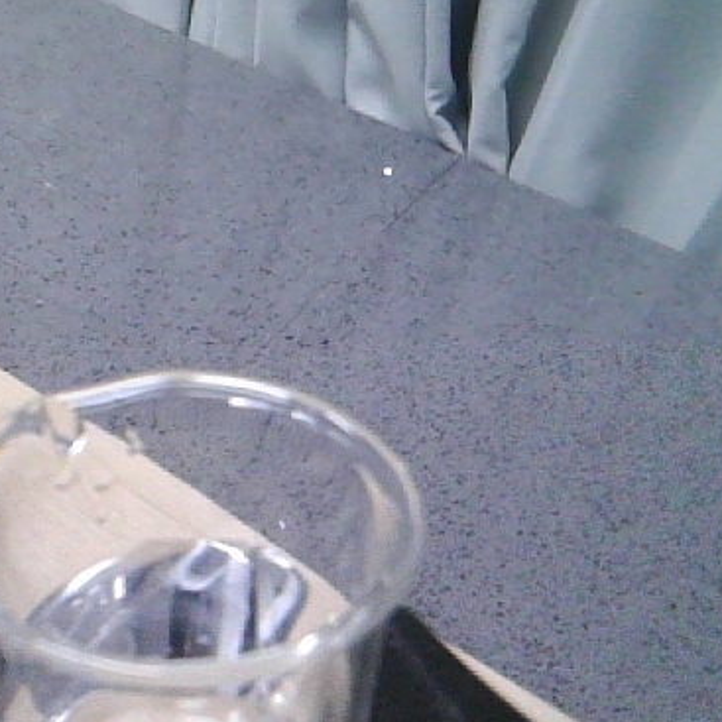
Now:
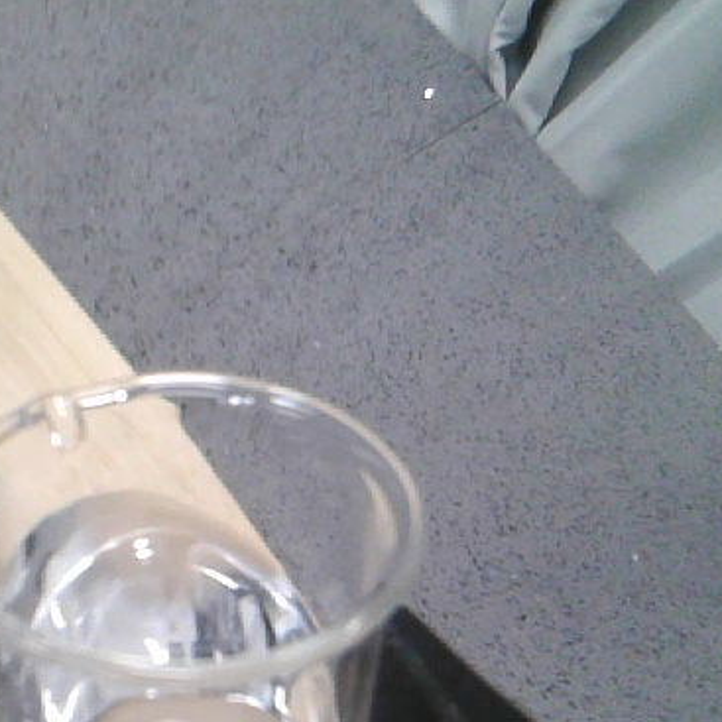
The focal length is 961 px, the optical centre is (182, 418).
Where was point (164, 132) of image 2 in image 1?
[148, 274]
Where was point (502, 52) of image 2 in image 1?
[442, 113]
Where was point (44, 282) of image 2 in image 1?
hidden
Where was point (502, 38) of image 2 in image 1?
[437, 101]
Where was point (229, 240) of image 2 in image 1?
[236, 343]
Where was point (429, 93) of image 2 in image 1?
[389, 171]
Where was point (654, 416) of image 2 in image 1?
out of view
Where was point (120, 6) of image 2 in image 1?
[81, 191]
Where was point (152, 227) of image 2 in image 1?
[158, 352]
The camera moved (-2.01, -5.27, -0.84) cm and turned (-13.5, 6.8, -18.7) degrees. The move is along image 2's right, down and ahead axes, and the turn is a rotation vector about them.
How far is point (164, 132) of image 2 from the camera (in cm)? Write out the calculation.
Match in image 1: (148, 274)
Lens distortion: small
Corrected for the turn = (148, 274) rotated by (13.5, -6.8, 18.7) degrees = (119, 8)
Shift in y = 8 - 132 = -124 px
Pixels from centre = 8 - 418 = -410 px
Depth = (focal length · move down - pixels from centre · move ahead) / shift = (961 · (-5.27) - (-410) · (-0.84)) / (-124) = (-5064.47 - 344.4) / (-124) = -5408.87 / (-124) = 43.6 cm
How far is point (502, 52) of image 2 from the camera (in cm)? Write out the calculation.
Match in image 1: (442, 113)
Lens distortion: small
Corrected for the turn = (442, 113) rotated by (13.5, -6.8, 18.7) degrees = (470, -50)
Shift in y = -50 - 52 = -102 px
Pixels from centre = -50 - 418 = -468 px
Depth = (focal length · move down - pixels from centre · move ahead) / shift = (961 · (-5.27) - (-468) · (-0.84)) / (-102) = (-5064.47 - 393.12) / (-102) = -5457.59 / (-102) = 53.5 cm
